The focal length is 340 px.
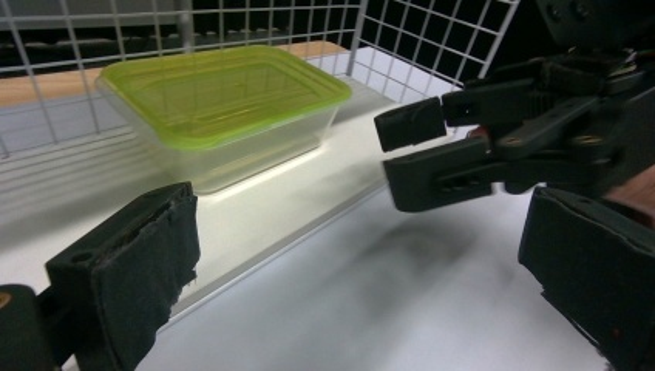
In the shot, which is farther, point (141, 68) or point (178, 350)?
point (141, 68)

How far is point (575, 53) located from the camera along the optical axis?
0.154 m

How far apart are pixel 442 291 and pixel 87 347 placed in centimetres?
19.7

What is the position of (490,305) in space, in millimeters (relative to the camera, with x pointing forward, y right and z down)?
(209, 102, 75)

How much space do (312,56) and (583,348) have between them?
44.5cm

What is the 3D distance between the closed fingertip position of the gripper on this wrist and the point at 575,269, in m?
0.061

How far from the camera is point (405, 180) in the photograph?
0.432 ft

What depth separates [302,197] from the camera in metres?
0.234

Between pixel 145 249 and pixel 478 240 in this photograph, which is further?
pixel 478 240

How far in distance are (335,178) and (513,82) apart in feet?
0.433

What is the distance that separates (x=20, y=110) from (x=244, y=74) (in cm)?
16.9

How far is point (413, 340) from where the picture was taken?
0.596 ft

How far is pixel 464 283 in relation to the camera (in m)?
0.219

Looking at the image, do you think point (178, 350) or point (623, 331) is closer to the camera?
point (623, 331)

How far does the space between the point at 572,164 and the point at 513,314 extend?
120 mm

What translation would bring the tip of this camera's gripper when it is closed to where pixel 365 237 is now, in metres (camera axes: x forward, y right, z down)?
(0.122, 0.017, 0.029)

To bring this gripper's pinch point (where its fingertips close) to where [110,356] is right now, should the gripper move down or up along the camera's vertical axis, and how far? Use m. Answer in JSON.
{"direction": "down", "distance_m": 0.021}

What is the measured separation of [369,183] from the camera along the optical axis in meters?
0.261

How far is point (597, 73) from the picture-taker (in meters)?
0.136

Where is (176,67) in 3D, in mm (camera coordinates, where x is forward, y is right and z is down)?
(251, -113, -89)

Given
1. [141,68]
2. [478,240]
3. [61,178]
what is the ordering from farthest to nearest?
[478,240], [141,68], [61,178]

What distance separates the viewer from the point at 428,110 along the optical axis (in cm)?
19.6

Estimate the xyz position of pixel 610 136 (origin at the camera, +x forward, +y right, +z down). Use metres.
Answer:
(0.123, 0.105, -0.018)

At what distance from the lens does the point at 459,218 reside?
0.270 m

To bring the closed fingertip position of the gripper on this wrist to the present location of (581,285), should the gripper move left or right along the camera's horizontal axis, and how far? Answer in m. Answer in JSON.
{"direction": "right", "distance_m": 0.045}

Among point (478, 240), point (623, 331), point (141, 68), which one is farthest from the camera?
point (478, 240)

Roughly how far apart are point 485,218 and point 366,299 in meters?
0.139
